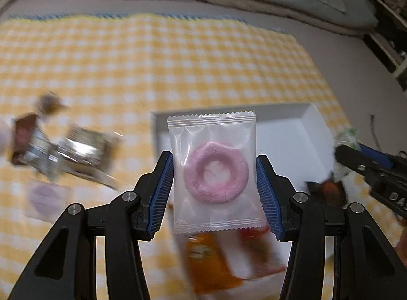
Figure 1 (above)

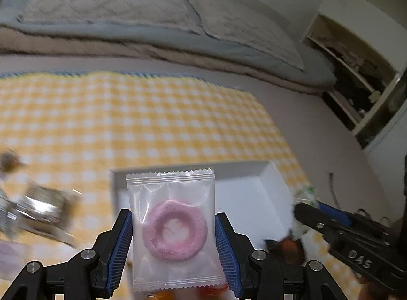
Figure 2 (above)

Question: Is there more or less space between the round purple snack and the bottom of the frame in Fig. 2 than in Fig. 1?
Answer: less

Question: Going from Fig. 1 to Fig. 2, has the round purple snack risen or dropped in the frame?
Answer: dropped

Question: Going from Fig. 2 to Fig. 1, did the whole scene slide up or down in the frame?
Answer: up

